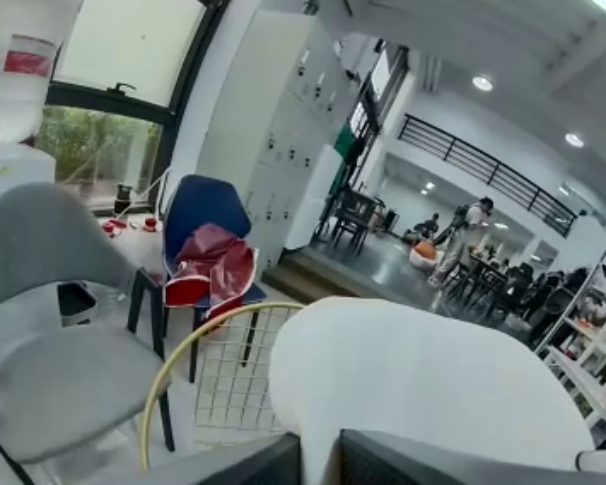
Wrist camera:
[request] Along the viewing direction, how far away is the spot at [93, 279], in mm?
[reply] approx. 623 mm
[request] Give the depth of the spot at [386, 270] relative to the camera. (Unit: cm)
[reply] approx. 330.8 cm
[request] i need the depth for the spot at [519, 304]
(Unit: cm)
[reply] approx. 354.8 cm
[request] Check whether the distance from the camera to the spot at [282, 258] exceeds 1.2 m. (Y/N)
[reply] Y
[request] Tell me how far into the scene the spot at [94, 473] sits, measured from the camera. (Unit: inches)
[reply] approx. 18.5 in
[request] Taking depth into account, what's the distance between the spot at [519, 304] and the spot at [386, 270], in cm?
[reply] approx. 269.1 cm
